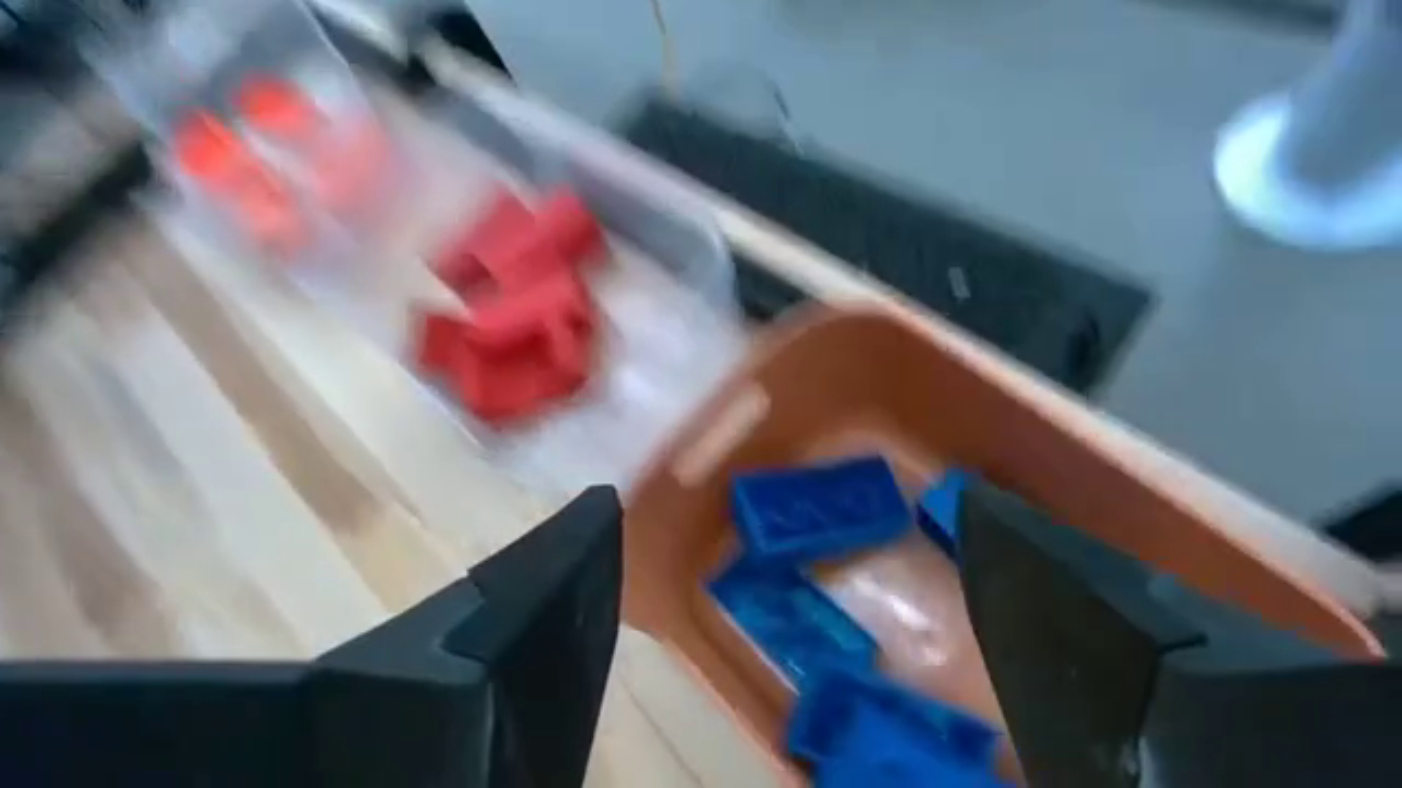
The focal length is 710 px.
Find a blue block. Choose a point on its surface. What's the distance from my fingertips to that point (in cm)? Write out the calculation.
Where the fingertips would meet: at (780, 521), depth ≈ 10.9 cm
Blue block: at (820, 511), depth ≈ 26.7 cm
Ahead = object depth - fingertip depth = 26.7 - 10.9 = 15.8 cm
Right of the fingertips ≈ 3.0 cm
Down from the fingertips ≈ 2.3 cm
Distance = √(ahead² + right² + down²) = √(15.8² + 3.0² + 2.3²) = 16.2 cm
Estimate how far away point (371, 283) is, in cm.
42.7
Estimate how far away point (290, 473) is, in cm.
38.5
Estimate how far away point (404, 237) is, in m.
0.436
